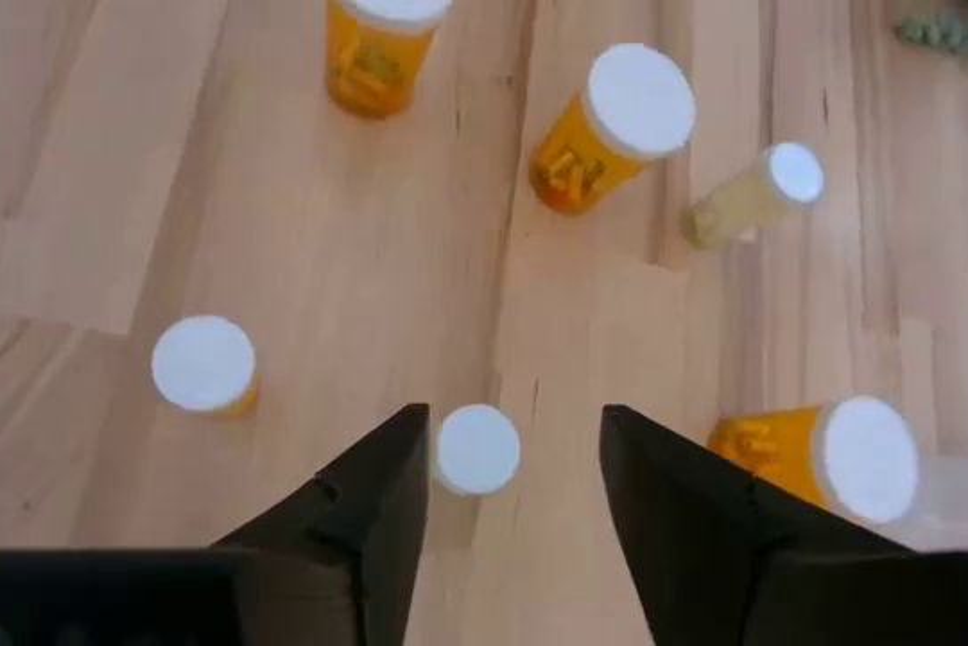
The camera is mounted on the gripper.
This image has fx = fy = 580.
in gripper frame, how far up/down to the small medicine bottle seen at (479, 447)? 3.9 centimeters down
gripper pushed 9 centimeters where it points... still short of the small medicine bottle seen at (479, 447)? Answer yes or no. No
